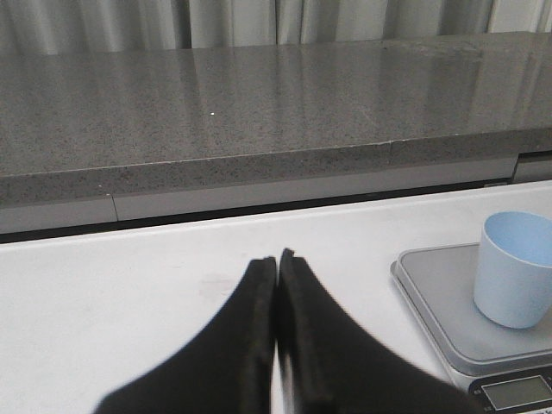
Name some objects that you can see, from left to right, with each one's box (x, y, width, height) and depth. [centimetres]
- gray digital scale: [392, 244, 160, 170], 35.5 cm
- light blue cup: [474, 211, 78, 118], 34.7 cm

